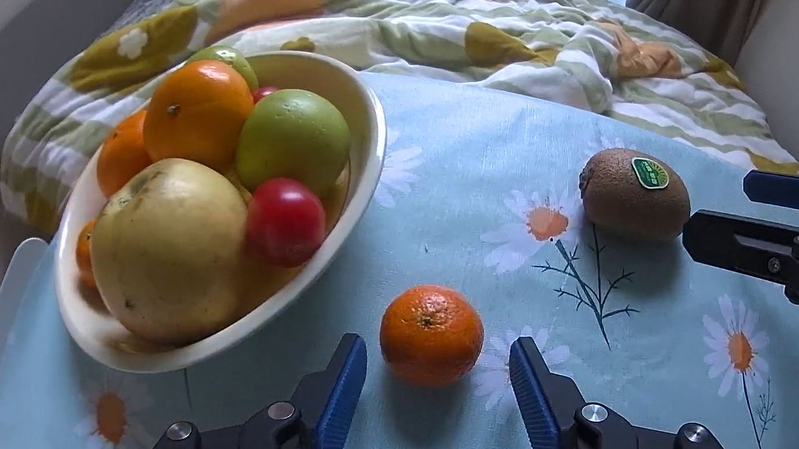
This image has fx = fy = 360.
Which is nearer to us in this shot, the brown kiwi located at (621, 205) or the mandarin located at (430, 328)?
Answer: mandarin
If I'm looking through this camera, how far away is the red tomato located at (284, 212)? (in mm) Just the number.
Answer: 109
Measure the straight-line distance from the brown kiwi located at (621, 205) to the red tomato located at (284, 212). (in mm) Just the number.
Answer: 138
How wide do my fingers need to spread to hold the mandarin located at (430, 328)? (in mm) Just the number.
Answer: 35
